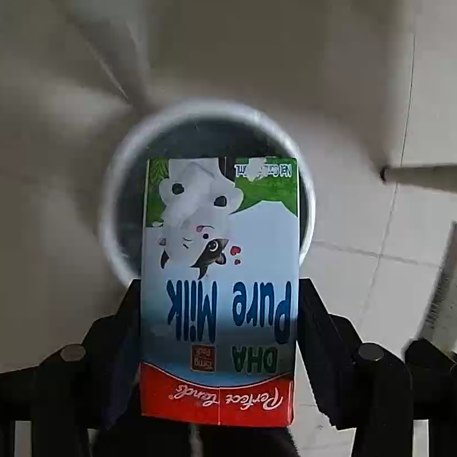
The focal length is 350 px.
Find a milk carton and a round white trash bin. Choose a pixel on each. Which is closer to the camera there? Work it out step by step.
Milk carton: pixel (218, 293), depth: about 9.5 cm
Round white trash bin: pixel (128, 152), depth: about 37.7 cm
Comparison: 9.5 < 37.7
Closer: milk carton
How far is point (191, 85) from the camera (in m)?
0.627
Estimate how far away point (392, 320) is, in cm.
77.3
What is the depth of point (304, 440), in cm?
75.5
